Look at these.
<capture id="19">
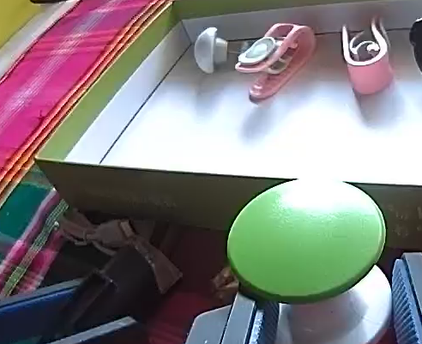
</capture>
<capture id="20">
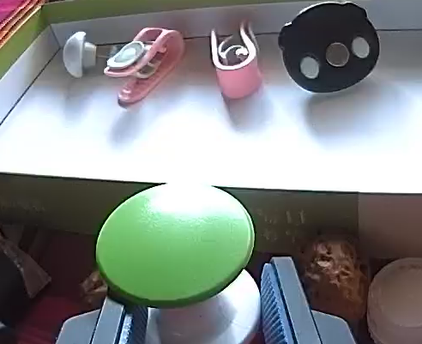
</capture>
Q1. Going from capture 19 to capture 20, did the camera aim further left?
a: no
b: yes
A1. a

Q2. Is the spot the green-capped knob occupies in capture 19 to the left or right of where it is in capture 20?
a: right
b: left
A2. a

